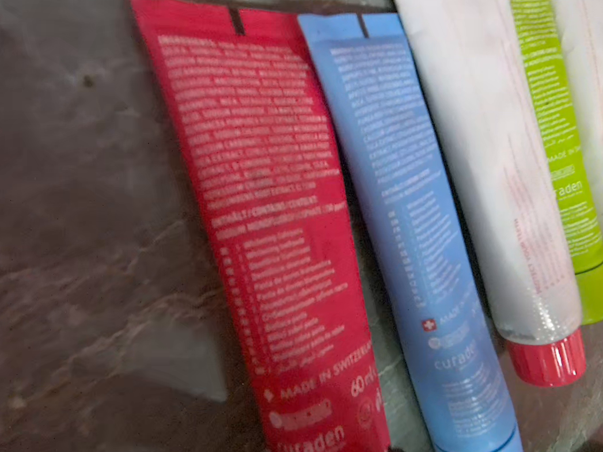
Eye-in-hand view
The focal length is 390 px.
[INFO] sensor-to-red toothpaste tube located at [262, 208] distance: 89 mm
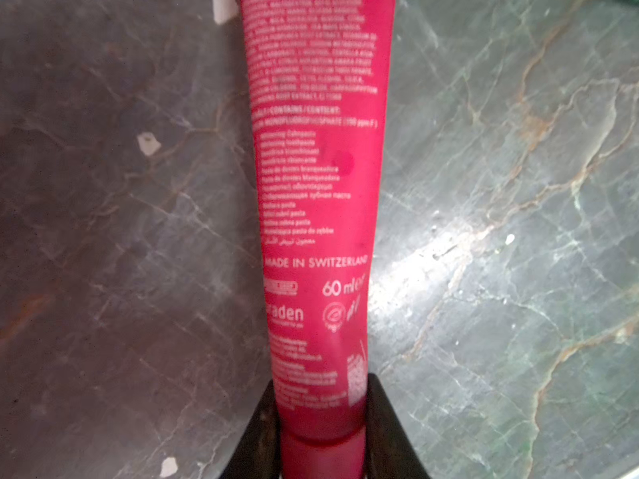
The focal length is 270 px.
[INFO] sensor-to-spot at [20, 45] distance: 85 mm
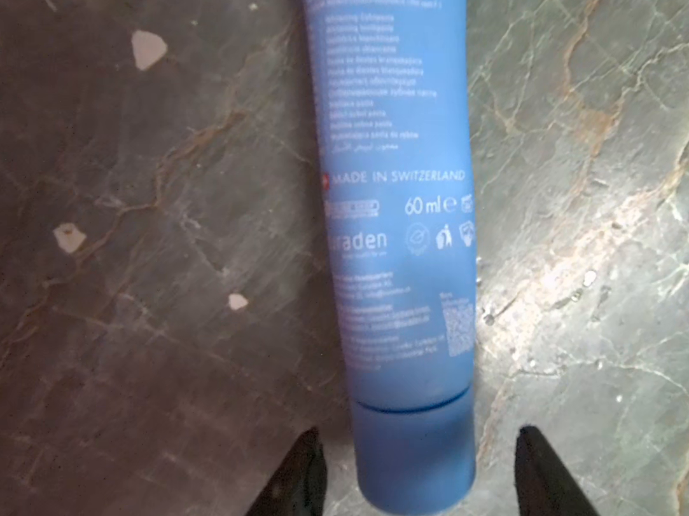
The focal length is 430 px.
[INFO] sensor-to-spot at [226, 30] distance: 110 mm
